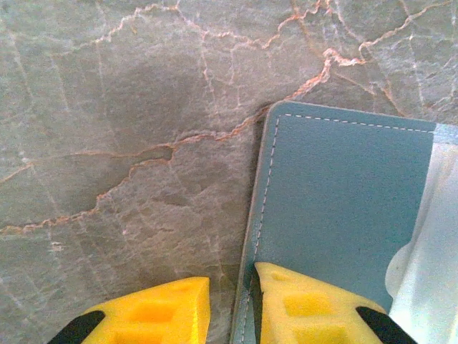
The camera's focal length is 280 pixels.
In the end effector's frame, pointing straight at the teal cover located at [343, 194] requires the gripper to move up.
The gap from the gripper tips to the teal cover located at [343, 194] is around 46mm.
